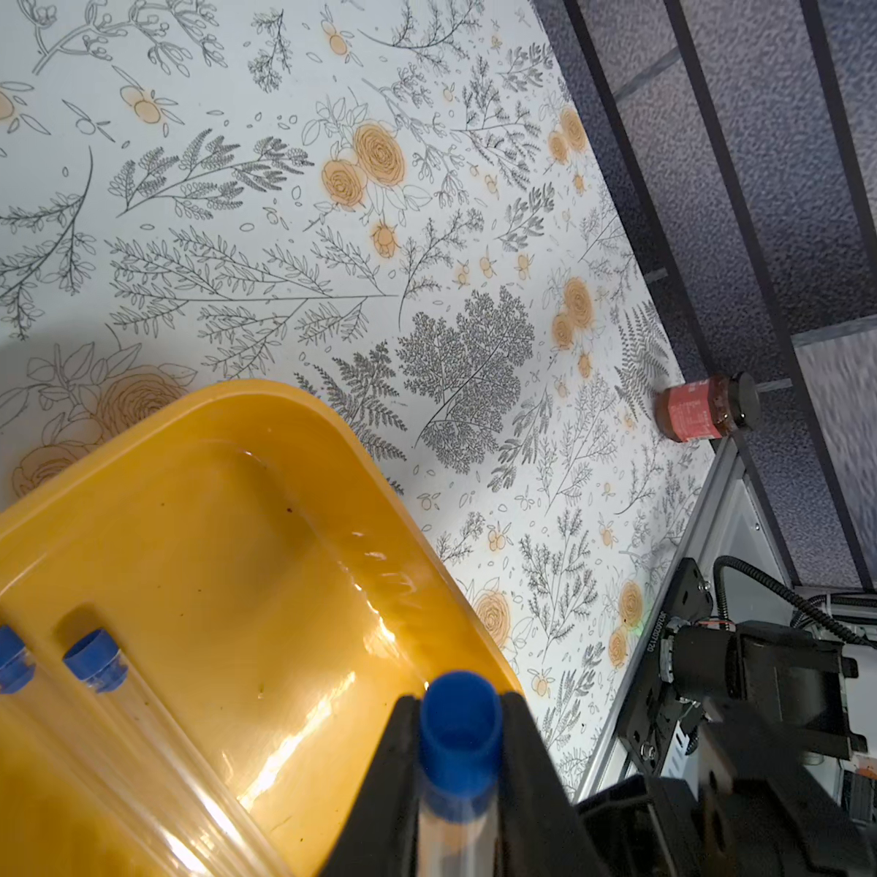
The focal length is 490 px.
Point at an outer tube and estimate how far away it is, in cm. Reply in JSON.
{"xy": [462, 710], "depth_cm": 8.3}
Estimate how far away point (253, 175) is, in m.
0.267
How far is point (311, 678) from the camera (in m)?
0.252
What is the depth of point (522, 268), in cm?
41.1
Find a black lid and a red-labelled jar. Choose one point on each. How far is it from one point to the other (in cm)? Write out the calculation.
Black lid: pixel (745, 403), depth ≈ 46.6 cm
Red-labelled jar: pixel (701, 409), depth ≈ 48.1 cm
Gap in the image plane ≈ 3.4 cm
Depth gap = 48.1 − 46.6 = 1.5 cm
Distance = √(gap in the image plane² + depth gap²) = √(3.4² + 1.5²) = 3.7 cm
